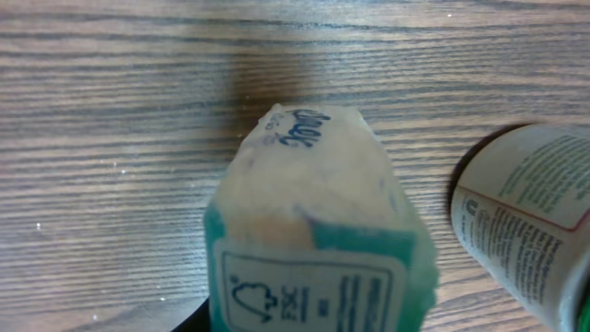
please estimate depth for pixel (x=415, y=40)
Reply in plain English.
Around 10.9cm.
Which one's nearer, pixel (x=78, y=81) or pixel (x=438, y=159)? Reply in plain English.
Pretty sure it's pixel (x=78, y=81).
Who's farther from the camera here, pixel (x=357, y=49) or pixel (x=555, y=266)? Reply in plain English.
Pixel (x=357, y=49) is more distant.
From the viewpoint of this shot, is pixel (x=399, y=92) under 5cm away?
nope
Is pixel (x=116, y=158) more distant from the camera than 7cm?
yep
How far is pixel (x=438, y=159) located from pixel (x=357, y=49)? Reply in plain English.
Roughly 5.8cm in a straight line.
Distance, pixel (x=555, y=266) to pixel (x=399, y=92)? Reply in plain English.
Looks like 7.3cm.
